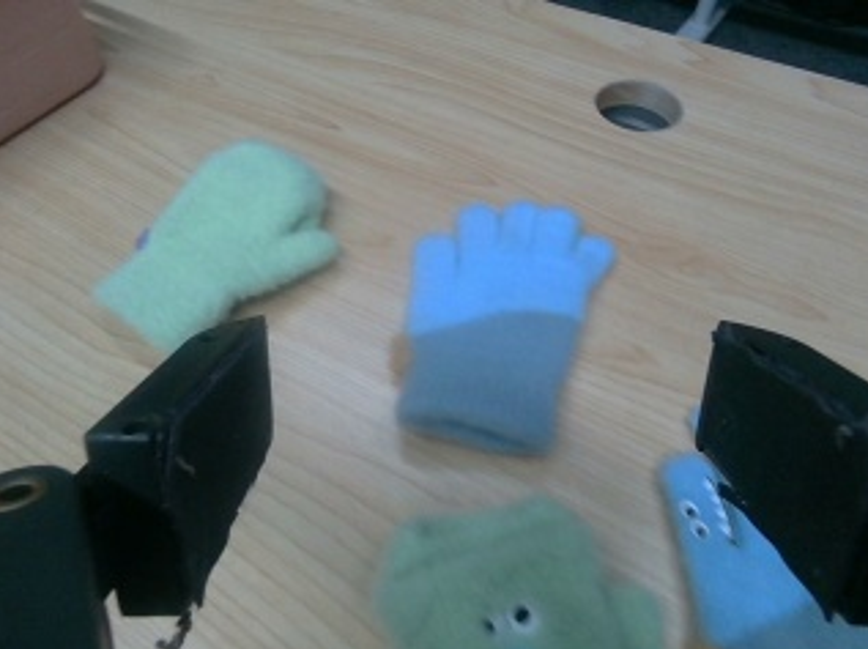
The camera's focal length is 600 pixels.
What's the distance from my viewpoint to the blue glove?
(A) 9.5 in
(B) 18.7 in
(A) 9.5 in

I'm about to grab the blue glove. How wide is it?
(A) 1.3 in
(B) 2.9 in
(B) 2.9 in

